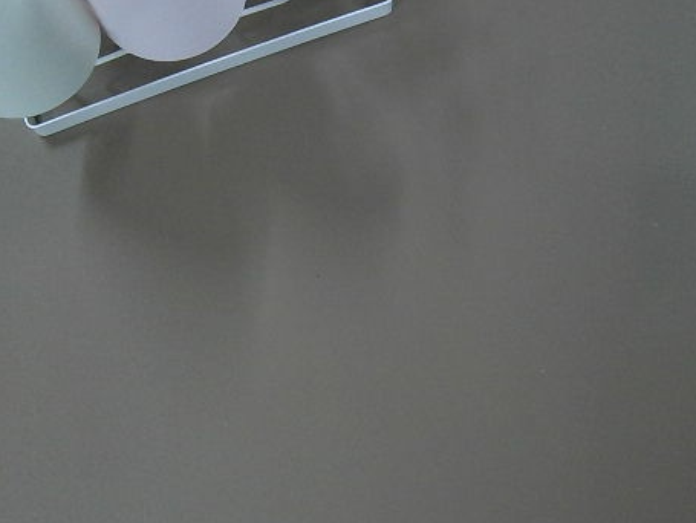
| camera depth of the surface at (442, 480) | 39.5 cm |
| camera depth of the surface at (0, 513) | 39.8 cm |
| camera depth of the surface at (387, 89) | 43.2 cm |
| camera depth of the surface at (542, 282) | 41.2 cm |
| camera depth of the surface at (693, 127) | 42.5 cm |
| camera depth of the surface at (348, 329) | 41.0 cm |
